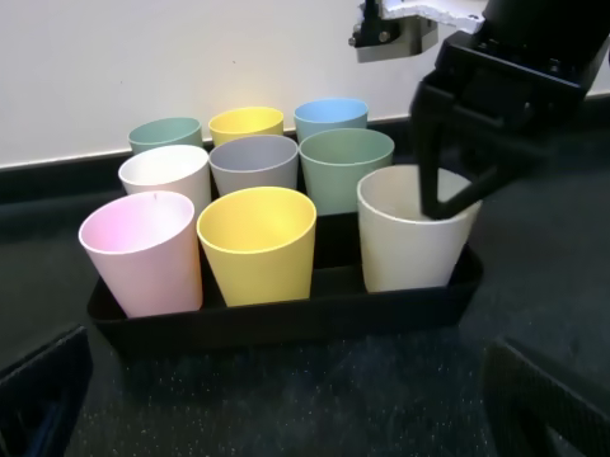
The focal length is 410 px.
Give the depth of the black tray @ 286,326 relative to the camera. I need it in centimetres. Roughly is fine. Just the number. 28
depth from camera for the spot at 23,104
I need it in centimetres. Roughly is fine. Just the number. 44
As seen in the photo, which lies farther from the camera: the spot at 6,281 or the cream cup @ 407,254? spot at 6,281
Distance between the cream cup @ 407,254 and the spot at 23,104 please
I need it in centimetres. Roughly is fine. Just the number. 45
Length of the straight line joining the black tray @ 286,326 and the spot at 393,342? I need it in centimetres. Roughly is fine. Just the number. 7
Is it the case that the spot at 215,33 lies farther from the camera than the spot at 237,344? Write 1 for yes and 0 for no. 1
Tell me the distance from the camera to the spot at 290,362. I need it in centimetres. Roughly is fine. Just the number. 28
